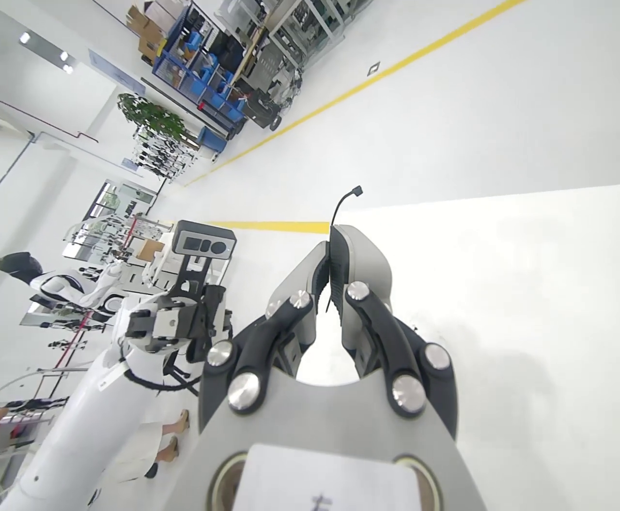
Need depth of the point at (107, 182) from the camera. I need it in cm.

549 centimeters.

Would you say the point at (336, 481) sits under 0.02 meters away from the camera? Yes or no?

No.

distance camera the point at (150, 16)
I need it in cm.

349 centimeters.

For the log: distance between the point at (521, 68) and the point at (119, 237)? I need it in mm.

6634 millimeters.

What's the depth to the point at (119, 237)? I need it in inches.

184 inches.

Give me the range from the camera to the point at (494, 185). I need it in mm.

1013 millimeters.

